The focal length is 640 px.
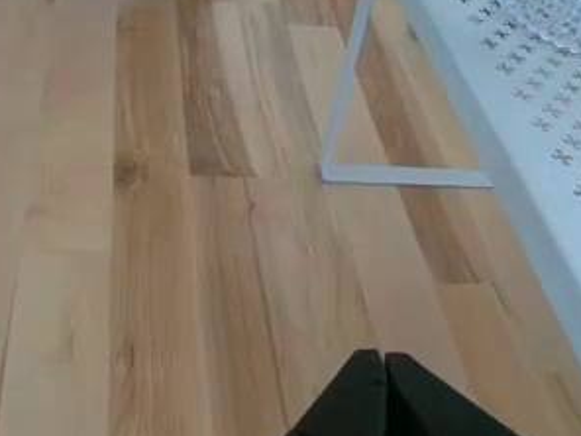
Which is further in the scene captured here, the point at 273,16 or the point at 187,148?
the point at 273,16

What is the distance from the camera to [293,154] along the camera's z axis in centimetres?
41.5

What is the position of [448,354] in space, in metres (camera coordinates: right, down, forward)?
(0.082, 0.071, 0.325)

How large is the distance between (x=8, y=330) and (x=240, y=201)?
0.143 m

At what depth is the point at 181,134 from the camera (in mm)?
408

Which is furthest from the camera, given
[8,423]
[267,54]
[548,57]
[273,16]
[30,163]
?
[273,16]

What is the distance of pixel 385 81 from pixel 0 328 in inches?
12.83

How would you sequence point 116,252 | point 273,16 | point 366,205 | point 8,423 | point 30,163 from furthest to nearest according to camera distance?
point 273,16 → point 366,205 → point 30,163 → point 116,252 → point 8,423

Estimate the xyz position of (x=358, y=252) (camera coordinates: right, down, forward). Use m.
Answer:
(0.039, 0.020, 0.365)

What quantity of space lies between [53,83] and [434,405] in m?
0.396

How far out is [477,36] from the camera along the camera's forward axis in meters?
0.239

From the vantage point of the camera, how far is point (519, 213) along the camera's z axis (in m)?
0.182

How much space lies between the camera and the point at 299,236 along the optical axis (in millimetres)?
365

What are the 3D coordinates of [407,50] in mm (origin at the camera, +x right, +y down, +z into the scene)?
(97, -138, 534)

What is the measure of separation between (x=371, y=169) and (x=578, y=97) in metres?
0.199

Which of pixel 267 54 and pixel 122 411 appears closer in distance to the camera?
pixel 122 411

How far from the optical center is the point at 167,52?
46.8cm

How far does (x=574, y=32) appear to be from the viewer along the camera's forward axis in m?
0.249

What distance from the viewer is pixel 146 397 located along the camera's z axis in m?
0.280

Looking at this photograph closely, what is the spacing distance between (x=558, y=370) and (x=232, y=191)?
0.683 feet

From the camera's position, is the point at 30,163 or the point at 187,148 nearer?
the point at 30,163

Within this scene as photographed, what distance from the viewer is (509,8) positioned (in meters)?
0.260

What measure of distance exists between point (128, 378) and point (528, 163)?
0.194m
